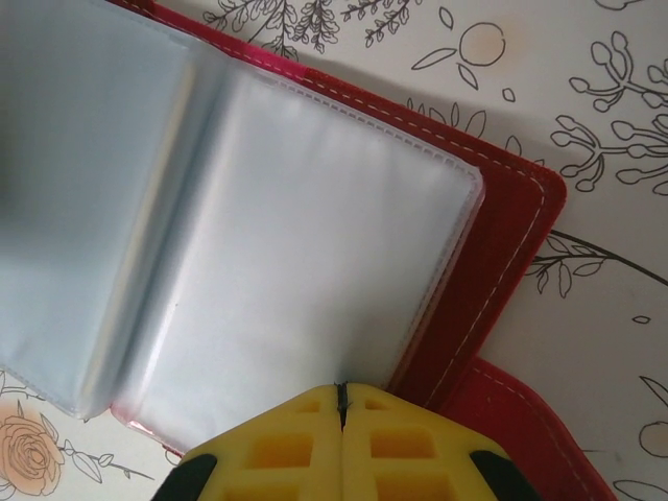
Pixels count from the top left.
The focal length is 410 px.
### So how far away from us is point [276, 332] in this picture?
9.2 centimeters

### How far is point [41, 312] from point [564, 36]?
13.3 centimeters

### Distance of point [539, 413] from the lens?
8.7 centimeters

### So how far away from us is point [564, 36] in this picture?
8.0 centimeters

